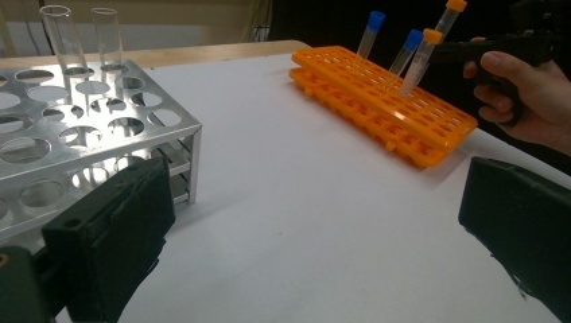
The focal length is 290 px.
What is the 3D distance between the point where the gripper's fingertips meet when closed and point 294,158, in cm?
19.4

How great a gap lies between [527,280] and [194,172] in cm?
18.8

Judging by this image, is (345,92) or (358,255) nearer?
(358,255)

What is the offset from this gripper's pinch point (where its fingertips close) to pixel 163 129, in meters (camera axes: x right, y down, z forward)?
(-0.082, -0.021, 0.062)

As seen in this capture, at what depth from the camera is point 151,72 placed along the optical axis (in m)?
0.369

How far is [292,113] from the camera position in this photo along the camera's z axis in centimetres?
37.5

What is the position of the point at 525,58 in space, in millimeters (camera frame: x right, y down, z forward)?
(267, -114, 322)

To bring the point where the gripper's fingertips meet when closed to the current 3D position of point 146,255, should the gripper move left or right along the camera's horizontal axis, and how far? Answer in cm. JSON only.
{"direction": "left", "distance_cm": 4.6}

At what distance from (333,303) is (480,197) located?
14.1cm

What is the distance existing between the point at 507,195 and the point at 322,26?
1465 mm

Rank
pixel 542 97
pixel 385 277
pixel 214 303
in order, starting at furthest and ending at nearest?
pixel 542 97
pixel 385 277
pixel 214 303

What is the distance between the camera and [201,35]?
2107 millimetres

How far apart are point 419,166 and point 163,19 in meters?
1.565

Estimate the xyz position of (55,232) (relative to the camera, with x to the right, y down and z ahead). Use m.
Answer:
(-0.042, 0.013, 0.054)

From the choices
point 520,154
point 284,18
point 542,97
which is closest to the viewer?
point 542,97

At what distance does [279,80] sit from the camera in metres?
0.443

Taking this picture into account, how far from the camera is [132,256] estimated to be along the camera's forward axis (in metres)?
0.069

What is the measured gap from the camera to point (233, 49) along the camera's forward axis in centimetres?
55.0

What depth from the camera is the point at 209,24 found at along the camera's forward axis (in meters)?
1.655

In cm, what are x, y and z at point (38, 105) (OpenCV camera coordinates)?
(-13.7, -3.1, 16.1)

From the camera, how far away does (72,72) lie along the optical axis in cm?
19.3

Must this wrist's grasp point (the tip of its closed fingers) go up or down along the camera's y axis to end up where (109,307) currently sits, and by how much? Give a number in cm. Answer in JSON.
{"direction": "down", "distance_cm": 2.9}

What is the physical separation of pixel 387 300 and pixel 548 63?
1.063 feet

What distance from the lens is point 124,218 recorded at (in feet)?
0.216

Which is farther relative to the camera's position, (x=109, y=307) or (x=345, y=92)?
(x=345, y=92)

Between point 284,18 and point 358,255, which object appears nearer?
point 358,255

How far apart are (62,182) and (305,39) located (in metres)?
1.454
